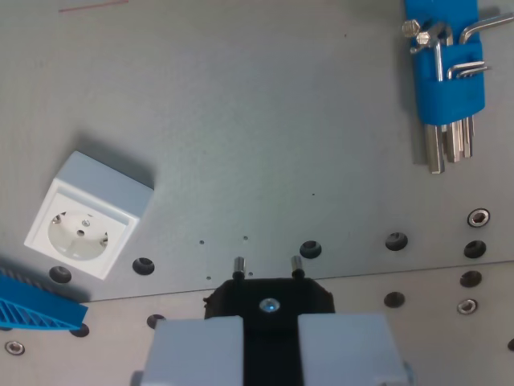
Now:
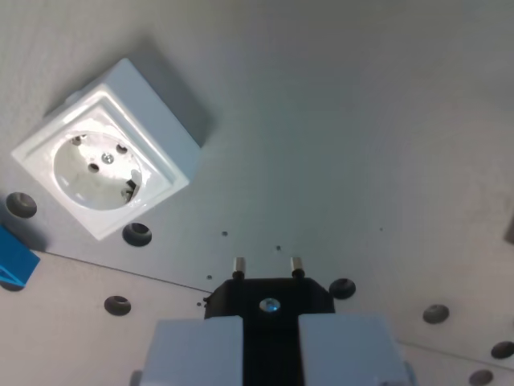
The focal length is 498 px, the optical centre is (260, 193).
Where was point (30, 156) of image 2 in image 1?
[34, 241]
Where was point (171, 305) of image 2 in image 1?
[193, 308]
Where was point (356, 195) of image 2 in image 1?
[280, 177]
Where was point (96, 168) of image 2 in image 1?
[82, 232]
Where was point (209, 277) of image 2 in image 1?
[208, 277]
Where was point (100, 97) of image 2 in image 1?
[57, 187]
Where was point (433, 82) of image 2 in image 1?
[288, 76]
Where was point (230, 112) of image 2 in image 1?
[160, 157]
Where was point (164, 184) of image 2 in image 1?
[123, 226]
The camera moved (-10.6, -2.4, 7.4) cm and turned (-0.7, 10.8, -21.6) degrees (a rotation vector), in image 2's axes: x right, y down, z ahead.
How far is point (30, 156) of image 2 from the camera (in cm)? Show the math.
In image 1: (34, 241)
Lens distortion: small
Without the rotation = (34, 241) rotated by (0.7, -10.8, 21.6) degrees = (-90, 125)
Parallax in x = -90 - 30 = -120 px
Pixels from centre = -90 - 260 = -350 px
Depth = (focal length * move right - pixels from centre * move ahead) / parallax = (498 * (-10.6) - (-350) * 7.4) / (-120) = (-5278.8 - (-2590)) / (-120) = -2688.8 / (-120) = 22.4 cm
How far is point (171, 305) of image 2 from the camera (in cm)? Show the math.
In image 1: (193, 308)
Lens distortion: small
Without the rotation = (193, 308) rotated by (0.7, -10.8, 21.6) degrees = (57, 255)
Parallax in x = 57 - 171 = -114 px
Pixels from centre = 57 - 260 = -203 px
Depth = (focal length * move right - pixels from centre * move ahead) / parallax = (498 * (-10.6) - (-203) * 7.4) / (-114) = (-5278.8 - (-1502.2)) / (-114) = -3776.6 / (-114) = 33.1 cm
